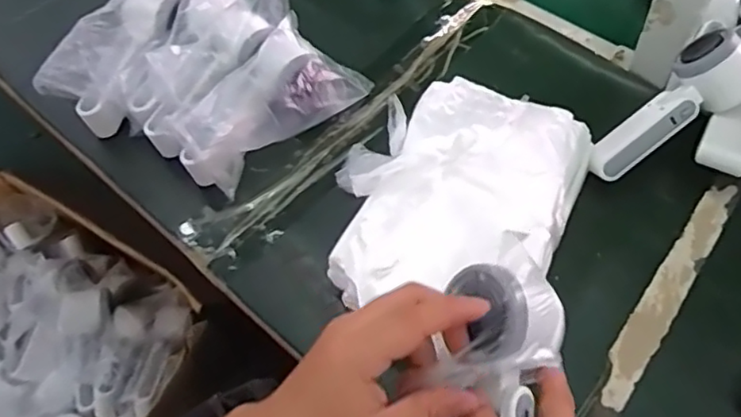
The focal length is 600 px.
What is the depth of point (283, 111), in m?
0.53
